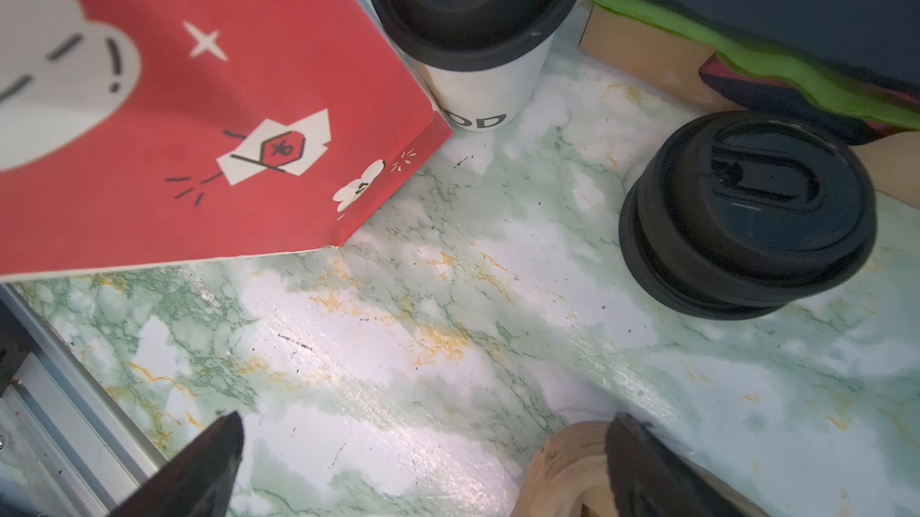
Which object is closer to the gripper's fingertips in 3D space, the takeout coffee at (479, 11) or the paper bag at (87, 87)?
Answer:
the paper bag
The paper bag at (87, 87) stays put while the cup carrier at (564, 499) is moved to it. Is that move closer to the camera or farther from the camera?
Answer:
closer
Seen in this image, does the gripper lie right or left of the cup carrier at (564, 499)?
Answer:
left
In this photo, would you say the cup carrier at (564, 499) is down or up from the takeout coffee at (479, 11)?
Answer:
down
